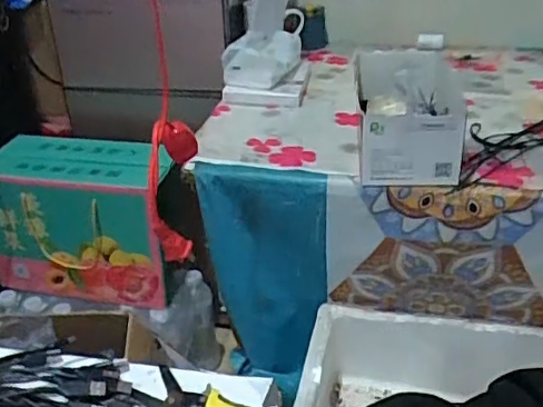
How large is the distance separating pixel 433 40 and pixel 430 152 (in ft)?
1.754

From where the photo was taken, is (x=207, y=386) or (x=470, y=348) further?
(x=470, y=348)

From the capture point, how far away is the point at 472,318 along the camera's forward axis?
91.2cm

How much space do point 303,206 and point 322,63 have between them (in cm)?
43.4

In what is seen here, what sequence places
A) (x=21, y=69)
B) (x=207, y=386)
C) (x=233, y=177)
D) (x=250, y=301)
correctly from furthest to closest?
1. (x=21, y=69)
2. (x=250, y=301)
3. (x=233, y=177)
4. (x=207, y=386)

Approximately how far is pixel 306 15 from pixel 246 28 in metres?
0.126

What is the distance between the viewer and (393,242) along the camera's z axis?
845mm

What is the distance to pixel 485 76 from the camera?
3.614ft

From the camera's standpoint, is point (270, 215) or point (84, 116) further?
point (84, 116)

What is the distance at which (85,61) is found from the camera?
1.024 metres

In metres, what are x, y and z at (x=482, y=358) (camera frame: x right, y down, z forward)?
(0.300, 0.221, 0.909)

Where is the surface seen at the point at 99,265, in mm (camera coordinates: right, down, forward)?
(-285, 103, 1030)

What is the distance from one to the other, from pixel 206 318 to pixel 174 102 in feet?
1.363

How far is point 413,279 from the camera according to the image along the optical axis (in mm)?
887

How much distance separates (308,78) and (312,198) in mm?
349

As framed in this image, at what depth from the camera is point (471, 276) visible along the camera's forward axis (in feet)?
2.850

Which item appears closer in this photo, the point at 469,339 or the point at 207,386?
the point at 207,386

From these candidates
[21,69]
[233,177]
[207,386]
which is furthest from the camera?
[21,69]

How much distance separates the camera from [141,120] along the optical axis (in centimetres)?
114.5

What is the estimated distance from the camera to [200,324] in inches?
46.89

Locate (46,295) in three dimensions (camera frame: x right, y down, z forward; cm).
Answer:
(-39.7, 16.2, 108.9)

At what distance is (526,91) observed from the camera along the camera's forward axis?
106.1cm

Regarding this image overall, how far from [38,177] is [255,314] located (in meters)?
0.399
